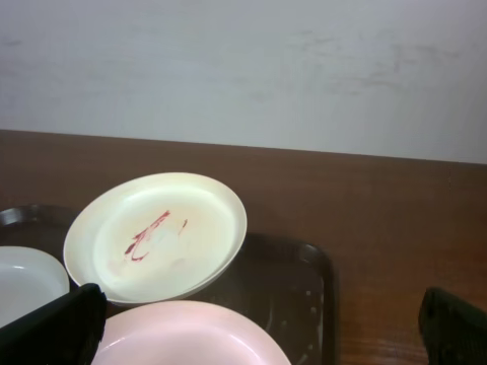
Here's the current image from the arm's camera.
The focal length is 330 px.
To get the tool pointing straight at the pinkish plate @ [193, 335], which way do I go and by how much? (Unit: cm)
Left: 5.5 cm, down: 15.0 cm.
Relative to where the hand is now, is the white plate @ [155, 235] left or right?
Left.
What's the depth of the pinkish plate @ [193, 335] in this frame? (Unit: cm)
Approximately 26.3 cm.
How far away along the pointing direction is the tray @ [293, 284] from the gripper fingertips? (Unit: cm)
Approximately 18.4 cm.
What's the sideways correction so the jaws line up with the tray @ [293, 284]? (Unit: cm)
Right: 3.1 cm.
how far ahead along the gripper direction is the white plate @ [155, 235]
(Unit: cm)
Approximately 23.5 cm.
